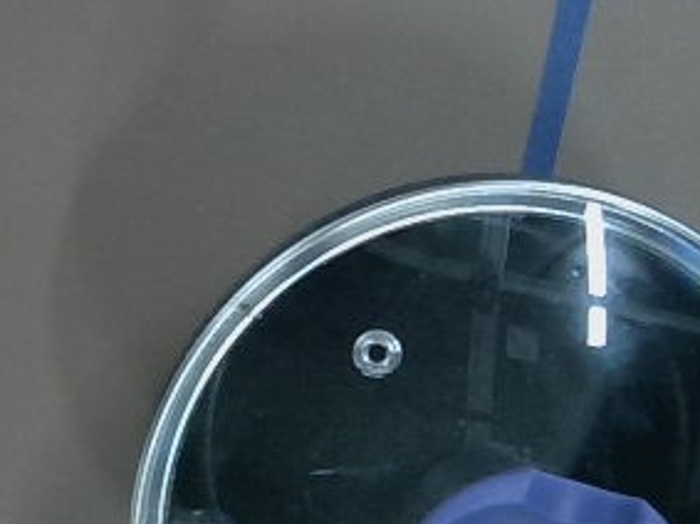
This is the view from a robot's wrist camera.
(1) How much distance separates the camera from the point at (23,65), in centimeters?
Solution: 34.4 centimeters
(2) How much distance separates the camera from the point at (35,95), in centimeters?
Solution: 34.5 centimeters
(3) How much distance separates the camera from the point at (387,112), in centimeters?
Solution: 35.4 centimeters
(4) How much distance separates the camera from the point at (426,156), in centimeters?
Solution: 35.6 centimeters
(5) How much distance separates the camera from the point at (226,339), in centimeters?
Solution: 26.6 centimeters
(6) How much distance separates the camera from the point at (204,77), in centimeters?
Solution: 34.9 centimeters
